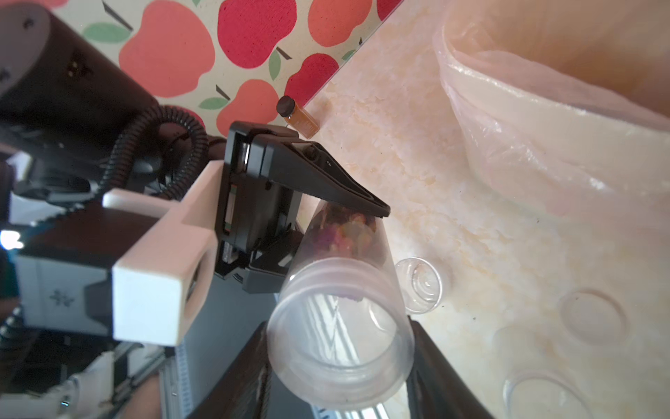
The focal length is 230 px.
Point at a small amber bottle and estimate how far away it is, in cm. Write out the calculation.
Position in the image: (298, 118)
Endpoints: (278, 100), (315, 133)
Apparent size = sqrt((315 - 278)^2 + (133 - 100)^2) = 50 px
Actual size: about 11.1 cm
Depth = focal length * actual size / apparent size = 230 * 11.1 / 50 = 51.1 cm
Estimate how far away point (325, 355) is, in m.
0.09
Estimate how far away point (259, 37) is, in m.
0.52
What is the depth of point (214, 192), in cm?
13.5
